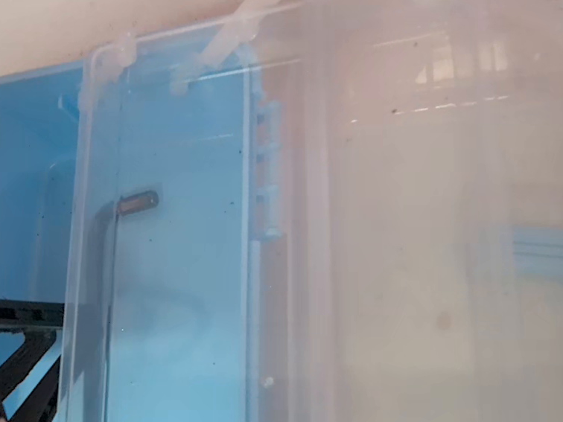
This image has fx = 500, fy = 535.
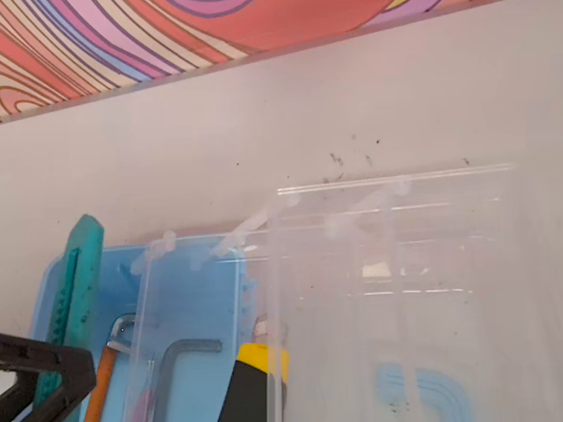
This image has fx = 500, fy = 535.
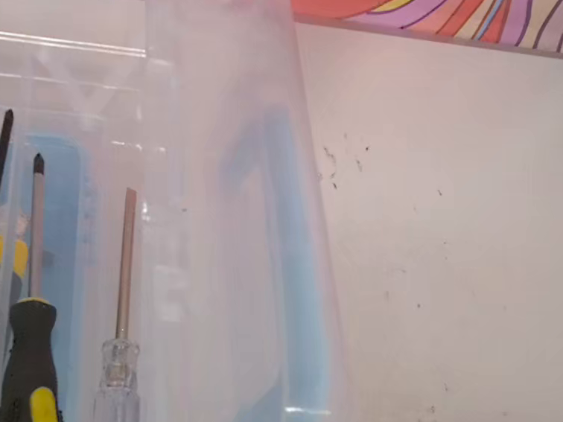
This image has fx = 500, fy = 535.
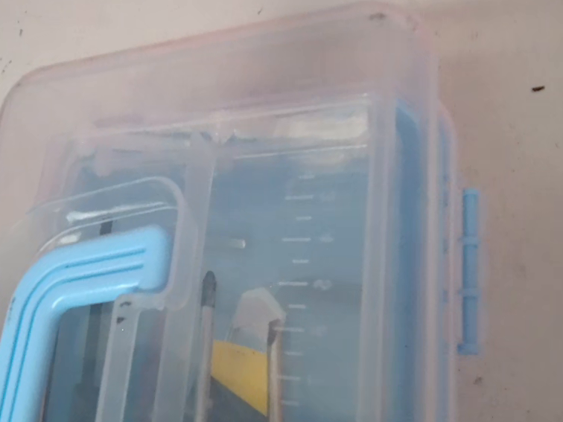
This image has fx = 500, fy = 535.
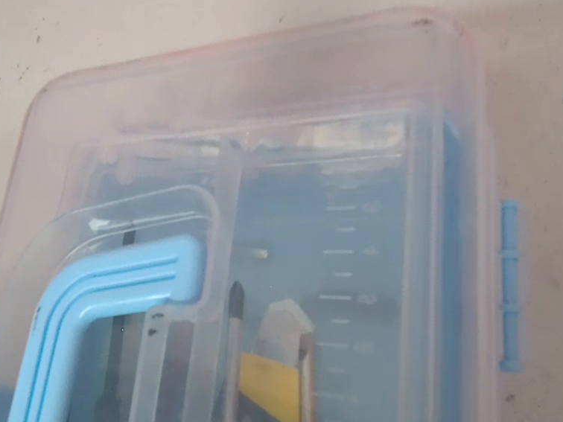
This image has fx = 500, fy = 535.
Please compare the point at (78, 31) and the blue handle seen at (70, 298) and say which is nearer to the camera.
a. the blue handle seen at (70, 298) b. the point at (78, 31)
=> a
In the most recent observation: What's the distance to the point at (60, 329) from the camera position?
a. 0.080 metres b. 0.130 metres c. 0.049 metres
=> b
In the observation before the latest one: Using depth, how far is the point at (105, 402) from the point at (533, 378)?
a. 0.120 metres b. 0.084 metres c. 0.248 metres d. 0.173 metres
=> d
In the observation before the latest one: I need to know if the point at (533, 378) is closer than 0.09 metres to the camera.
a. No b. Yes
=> a
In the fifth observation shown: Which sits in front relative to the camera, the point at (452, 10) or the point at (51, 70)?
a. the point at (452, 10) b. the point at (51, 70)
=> a
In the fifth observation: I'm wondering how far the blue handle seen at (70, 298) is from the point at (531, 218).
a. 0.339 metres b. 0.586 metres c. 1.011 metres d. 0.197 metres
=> d
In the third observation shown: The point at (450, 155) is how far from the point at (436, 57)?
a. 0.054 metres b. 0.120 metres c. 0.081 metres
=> b
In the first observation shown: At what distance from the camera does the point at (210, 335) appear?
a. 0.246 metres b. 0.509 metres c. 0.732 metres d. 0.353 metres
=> a
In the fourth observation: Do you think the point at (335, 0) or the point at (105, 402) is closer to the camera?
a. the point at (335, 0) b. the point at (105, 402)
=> b
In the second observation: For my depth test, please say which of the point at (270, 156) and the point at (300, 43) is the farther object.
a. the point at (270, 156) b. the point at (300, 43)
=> b
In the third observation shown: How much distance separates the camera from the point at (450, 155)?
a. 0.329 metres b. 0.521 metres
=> b
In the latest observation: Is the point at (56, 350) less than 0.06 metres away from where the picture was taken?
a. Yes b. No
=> b
